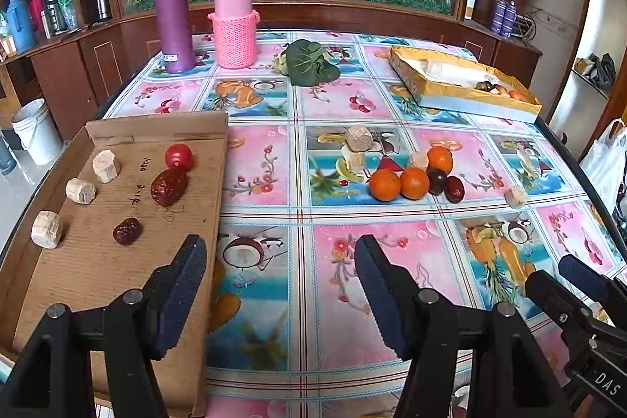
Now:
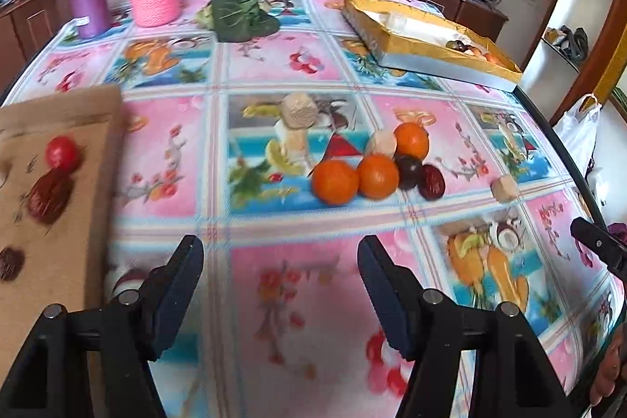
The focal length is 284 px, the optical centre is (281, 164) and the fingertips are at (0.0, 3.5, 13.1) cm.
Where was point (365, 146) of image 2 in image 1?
[406, 164]
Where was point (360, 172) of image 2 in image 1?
[402, 179]
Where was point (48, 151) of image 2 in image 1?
[167, 154]
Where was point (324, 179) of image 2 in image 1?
[376, 183]
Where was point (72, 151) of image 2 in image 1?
[188, 156]
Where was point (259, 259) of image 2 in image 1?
[333, 232]
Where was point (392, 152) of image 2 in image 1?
[425, 167]
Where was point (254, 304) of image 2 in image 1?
[329, 260]
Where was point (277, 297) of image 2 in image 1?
[345, 257]
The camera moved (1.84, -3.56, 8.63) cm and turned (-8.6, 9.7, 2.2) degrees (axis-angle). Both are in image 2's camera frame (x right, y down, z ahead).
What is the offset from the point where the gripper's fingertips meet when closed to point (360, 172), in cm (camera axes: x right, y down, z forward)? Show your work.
Match in image 1: (402, 179)
Lens distortion: small
Corrected for the turn = (402, 179) rotated by (8.6, -9.7, -2.2) degrees = (349, 133)
Disparity in y = 133 - 172 = -39 px
Pixels from centre = 133 - 164 = -31 px
Depth = (focal length × move down - pixels from centre × move ahead) / disparity = (284 × (-3.56) - (-31) × 8.63) / (-39) = (-1011.04 - (-267.53)) / (-39) = -743.51 / (-39) = 19.1 cm
Right of the camera ≈ 5.5 cm
Down from the camera ≈ 0.6 cm
From the fingertips = (right, down, depth) - fingertips = (5.5, 0.6, 19.1) - (0.0, 3.5, 13.1) = (5.5, -2.9, 6.0) cm
Would the fingertips close on that exact spot? no
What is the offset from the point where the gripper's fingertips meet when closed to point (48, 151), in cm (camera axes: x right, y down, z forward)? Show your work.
Match in image 1: (167, 154)
Lens distortion: too large to triangulate
Depth by eye ≈ 16.6 cm
Right of the camera ≈ -18.2 cm
Down from the camera ≈ -1.0 cm
From the fingertips = (right, down, depth) - fingertips = (-18.2, -1.0, 16.6) - (0.0, 3.5, 13.1) = (-18.2, -4.5, 3.5) cm
Would the fingertips close on that exact spot? no
